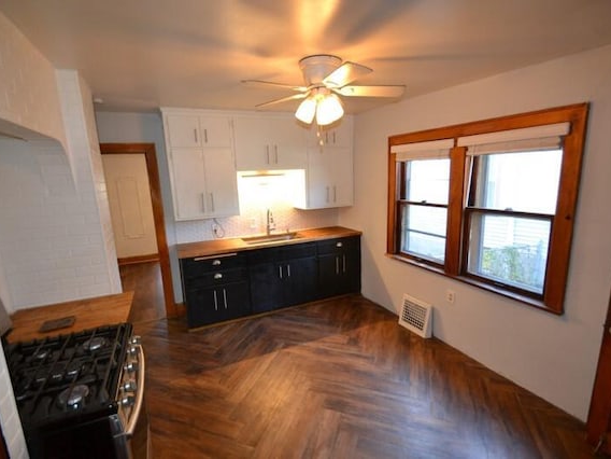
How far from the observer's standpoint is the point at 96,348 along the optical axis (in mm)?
1573

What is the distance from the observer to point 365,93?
2.01m

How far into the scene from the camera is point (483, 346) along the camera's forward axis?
272cm

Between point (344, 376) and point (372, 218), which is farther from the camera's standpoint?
point (372, 218)

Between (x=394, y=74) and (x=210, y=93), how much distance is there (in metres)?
1.56

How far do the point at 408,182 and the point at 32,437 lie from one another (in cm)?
345

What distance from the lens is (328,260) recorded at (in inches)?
161

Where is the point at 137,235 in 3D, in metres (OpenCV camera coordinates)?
(-3.57, 0.13, 6.57)

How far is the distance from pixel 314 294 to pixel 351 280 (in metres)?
0.57

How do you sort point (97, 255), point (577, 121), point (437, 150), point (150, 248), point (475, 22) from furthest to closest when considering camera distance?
1. point (150, 248)
2. point (437, 150)
3. point (97, 255)
4. point (577, 121)
5. point (475, 22)

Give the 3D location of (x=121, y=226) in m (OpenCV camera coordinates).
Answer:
(-3.82, -0.05, 6.41)

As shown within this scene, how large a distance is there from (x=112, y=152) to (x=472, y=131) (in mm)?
3626

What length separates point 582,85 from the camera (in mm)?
1928

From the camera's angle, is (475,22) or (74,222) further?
(74,222)

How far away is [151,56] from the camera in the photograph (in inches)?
73.1

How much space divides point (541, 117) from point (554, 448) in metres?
2.14

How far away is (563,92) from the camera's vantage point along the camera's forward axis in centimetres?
202

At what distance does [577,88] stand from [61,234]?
3.57 m

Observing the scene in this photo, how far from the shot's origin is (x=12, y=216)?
2.02 m

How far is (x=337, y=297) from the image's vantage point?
4.24 meters

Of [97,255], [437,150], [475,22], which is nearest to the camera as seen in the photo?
[475,22]

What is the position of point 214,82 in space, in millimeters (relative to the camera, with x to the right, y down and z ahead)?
(-706, -1139, 2401)
